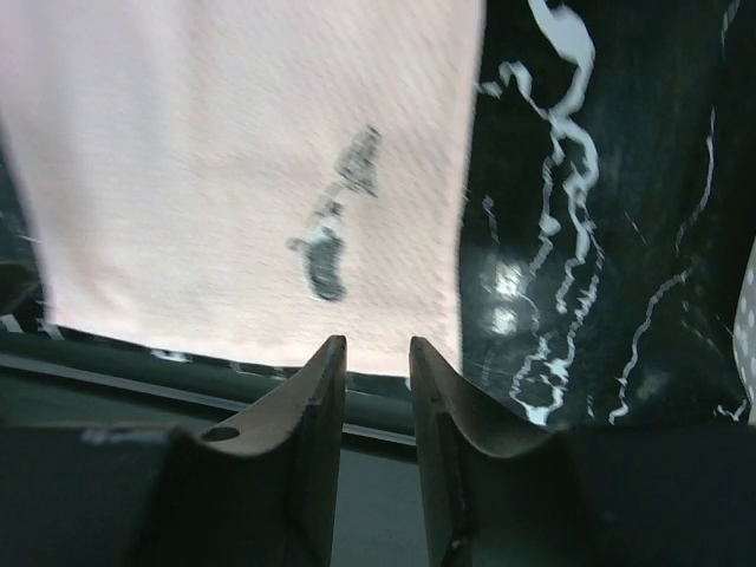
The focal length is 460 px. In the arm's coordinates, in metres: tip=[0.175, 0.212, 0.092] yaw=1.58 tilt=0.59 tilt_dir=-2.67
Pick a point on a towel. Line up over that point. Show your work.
Towel: pixel (240, 171)
Where the gripper would land: (424, 278)
Error right in the image ≈ -0.089 m
Error up in the image ≈ 0.048 m
Image right, in the arm's axes = (cos(yaw), sin(yaw)) = (cos(1.58), sin(1.58)) = (-0.009, 1.000)
Image up, in the arm's axes = (-sin(yaw), cos(yaw)) = (-1.000, -0.009)
Move = error right × image right + error up × image up = -0.089 × (-0.009, 1.000) + 0.048 × (-1.000, -0.009) = (-0.047, -0.089) m
New position = tip + move = (0.175, 0.212) + (-0.047, -0.089) = (0.128, 0.123) m
Distance to move = √((-0.047)² + (-0.089)²) = 0.101 m
Lined up already (within 0.02 m)? 0.101 ≥ 0.02, so no
